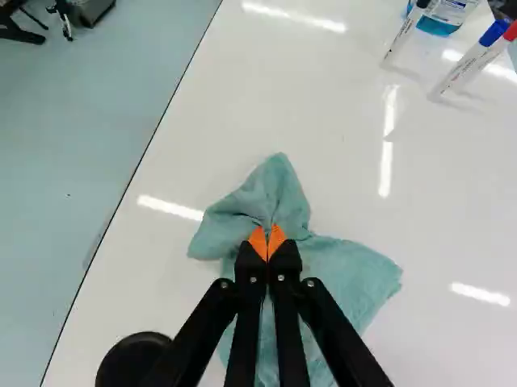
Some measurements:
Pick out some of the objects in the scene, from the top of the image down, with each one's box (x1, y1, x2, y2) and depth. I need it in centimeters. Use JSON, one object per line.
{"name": "clear bottle", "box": [406, 0, 482, 36], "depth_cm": 34.8}
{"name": "whiteboard marker", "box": [384, 0, 431, 61], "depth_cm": 25.3}
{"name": "black round object", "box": [95, 332, 172, 387], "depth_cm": 18.1}

